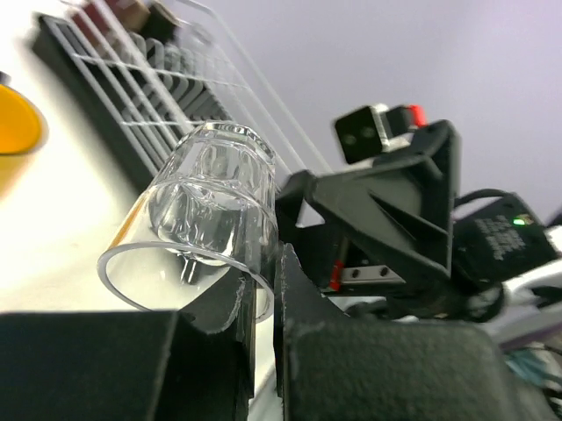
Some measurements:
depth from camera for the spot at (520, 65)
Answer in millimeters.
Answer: 572 mm.
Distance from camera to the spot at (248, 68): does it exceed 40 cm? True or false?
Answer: True.
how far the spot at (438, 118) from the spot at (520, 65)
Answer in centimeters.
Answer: 14.8 cm.
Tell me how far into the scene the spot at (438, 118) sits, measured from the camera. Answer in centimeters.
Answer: 64.9 cm.
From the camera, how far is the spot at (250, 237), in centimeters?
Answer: 12.1 cm.
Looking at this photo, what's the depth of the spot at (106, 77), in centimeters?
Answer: 46.2 cm.
